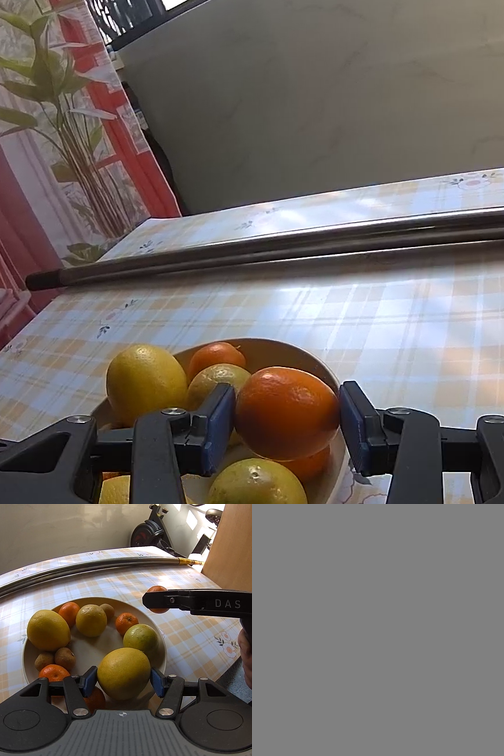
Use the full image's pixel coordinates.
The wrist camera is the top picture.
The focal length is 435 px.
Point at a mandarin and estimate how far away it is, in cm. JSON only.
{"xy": [287, 410], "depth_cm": 12.5}
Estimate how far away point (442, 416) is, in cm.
22.3
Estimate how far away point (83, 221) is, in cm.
100.2
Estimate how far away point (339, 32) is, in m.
1.282
